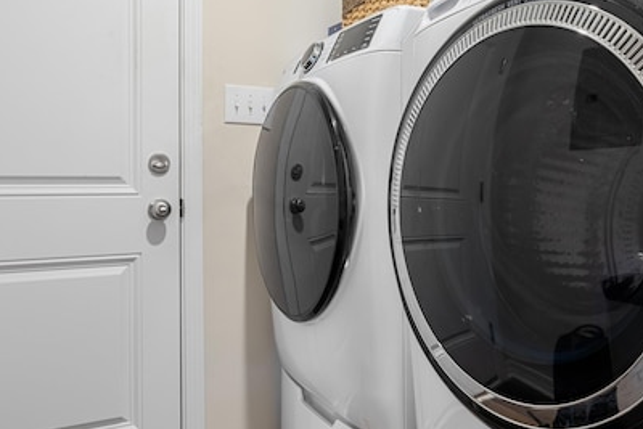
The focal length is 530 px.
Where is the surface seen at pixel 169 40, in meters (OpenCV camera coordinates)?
(-0.42, -0.49, 1.48)

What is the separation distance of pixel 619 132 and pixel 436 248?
0.29 m

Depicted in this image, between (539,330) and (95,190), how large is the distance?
3.96ft

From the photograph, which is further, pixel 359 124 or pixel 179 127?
pixel 179 127

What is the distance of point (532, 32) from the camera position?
0.55 m

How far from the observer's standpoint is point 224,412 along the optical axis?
61.9 inches

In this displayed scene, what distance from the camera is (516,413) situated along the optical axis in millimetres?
578

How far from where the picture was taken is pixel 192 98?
150cm

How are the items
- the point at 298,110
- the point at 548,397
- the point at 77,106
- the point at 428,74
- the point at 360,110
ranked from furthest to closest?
the point at 77,106 > the point at 298,110 > the point at 360,110 > the point at 428,74 > the point at 548,397

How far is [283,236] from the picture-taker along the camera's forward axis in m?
1.20

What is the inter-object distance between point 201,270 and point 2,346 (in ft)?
1.66

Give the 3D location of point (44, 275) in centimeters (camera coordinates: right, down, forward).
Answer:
(-71, 15, 139)

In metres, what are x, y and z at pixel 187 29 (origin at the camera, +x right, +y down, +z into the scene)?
(-0.38, -0.52, 1.49)

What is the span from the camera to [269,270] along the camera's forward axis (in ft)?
4.30

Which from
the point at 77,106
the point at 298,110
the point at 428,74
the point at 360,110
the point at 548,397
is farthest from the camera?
the point at 77,106

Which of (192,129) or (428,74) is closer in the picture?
(428,74)

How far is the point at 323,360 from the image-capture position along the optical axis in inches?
44.3

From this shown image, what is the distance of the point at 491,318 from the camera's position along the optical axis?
0.63 metres

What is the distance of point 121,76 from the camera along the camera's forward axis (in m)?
1.44

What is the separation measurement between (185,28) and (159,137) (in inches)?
12.6

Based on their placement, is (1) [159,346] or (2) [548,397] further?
(1) [159,346]

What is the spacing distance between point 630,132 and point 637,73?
0.17 ft

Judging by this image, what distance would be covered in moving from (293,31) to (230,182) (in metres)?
0.51
